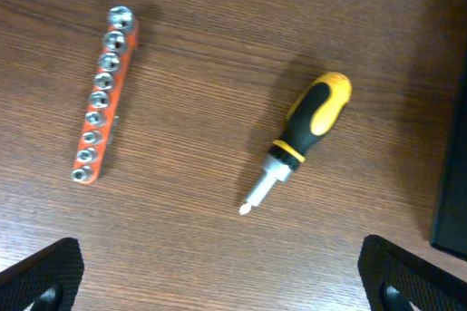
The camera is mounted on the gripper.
What is the distance that the fingertips are from the screwdriver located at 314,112?
a: 21.1 centimetres
b: 13.0 centimetres
b
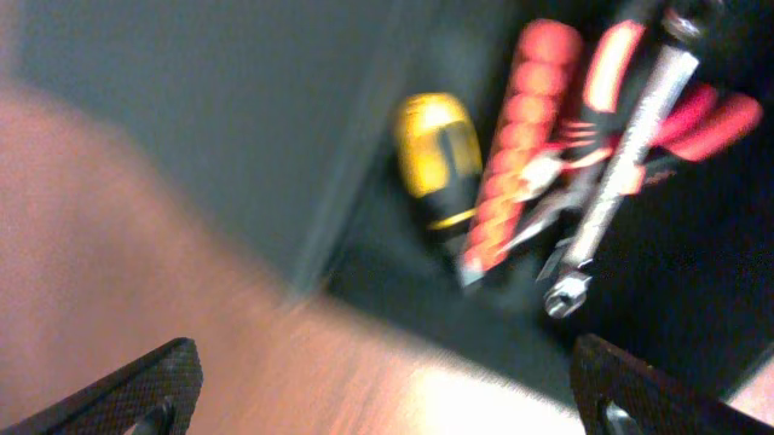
What is the distance that the fingertips are from the screwdriver located at 439,151?
a: 6.4 centimetres
b: 12.6 centimetres
b
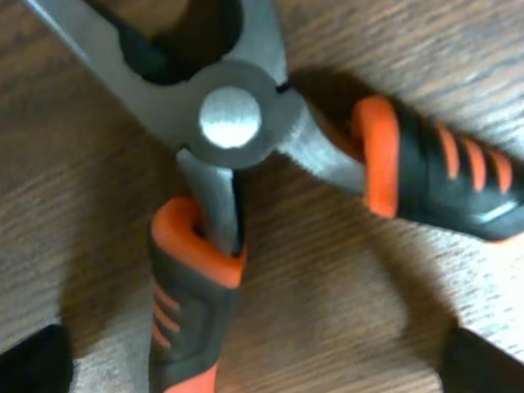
What is the distance that the fingertips are from the pliers?
a: 5.5 centimetres
b: 10.7 centimetres
a
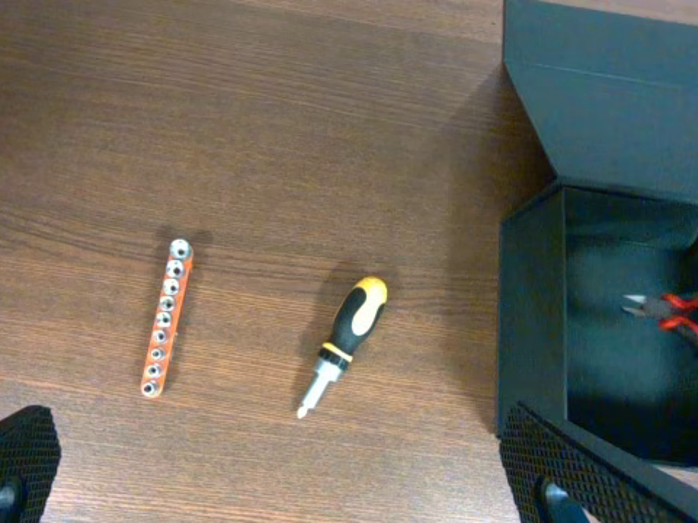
What is the distance that the fingertips are from the screwdriver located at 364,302?
a: 26.6 centimetres
b: 43.7 centimetres
c: 117.6 centimetres
d: 71.7 centimetres
a
